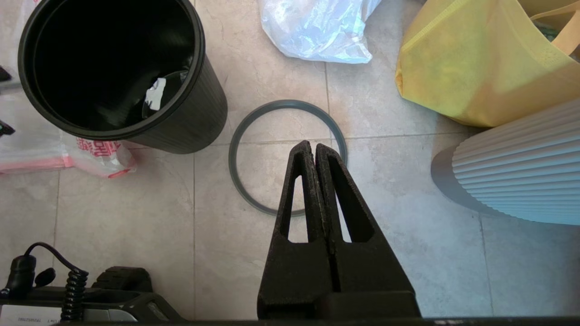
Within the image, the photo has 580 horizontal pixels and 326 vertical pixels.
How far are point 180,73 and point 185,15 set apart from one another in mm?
239

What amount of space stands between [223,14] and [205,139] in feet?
1.023

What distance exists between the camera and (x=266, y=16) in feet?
2.025

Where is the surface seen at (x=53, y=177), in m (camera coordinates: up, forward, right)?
(-0.032, 0.640, -0.530)

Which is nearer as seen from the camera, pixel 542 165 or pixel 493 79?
pixel 542 165

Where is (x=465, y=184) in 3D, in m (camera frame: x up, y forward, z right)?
(-0.038, 0.511, 0.310)

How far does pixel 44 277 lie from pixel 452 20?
77.2 cm

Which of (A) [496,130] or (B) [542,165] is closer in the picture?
(B) [542,165]

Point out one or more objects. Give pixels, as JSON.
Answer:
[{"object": "ring", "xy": [287, 103]}]

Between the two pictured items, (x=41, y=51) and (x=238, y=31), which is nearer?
(x=41, y=51)

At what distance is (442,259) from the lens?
597 mm

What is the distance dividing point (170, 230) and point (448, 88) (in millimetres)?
622

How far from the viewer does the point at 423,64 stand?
55.7 centimetres

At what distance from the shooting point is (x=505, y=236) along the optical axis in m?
0.599

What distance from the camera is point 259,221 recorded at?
61.7cm

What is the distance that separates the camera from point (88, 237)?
621mm

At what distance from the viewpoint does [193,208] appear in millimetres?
625

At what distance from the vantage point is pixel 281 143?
0.638m
